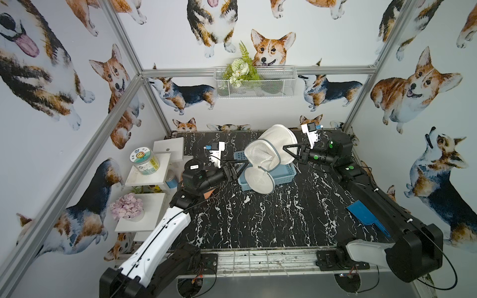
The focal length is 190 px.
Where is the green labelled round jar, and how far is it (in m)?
(145, 161), 0.706 m
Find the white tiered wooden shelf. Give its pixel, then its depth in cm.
(156, 190), 92.7 cm
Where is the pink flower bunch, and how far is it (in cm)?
(128, 206), 64.2 cm
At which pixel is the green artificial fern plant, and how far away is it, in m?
(241, 69), 0.789 m
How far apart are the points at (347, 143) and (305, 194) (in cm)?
46.0
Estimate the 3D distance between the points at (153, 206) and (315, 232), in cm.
70.9
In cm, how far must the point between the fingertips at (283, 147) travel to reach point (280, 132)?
5.9
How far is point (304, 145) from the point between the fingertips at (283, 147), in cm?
8.6
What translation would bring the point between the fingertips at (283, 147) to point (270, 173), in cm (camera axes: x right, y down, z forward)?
-4.5, 11.1, 6.1
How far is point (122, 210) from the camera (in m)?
0.629
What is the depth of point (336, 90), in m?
1.066
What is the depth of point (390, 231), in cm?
45.8
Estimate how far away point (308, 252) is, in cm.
78.6
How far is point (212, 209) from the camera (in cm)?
90.5
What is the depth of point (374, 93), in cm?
100.1
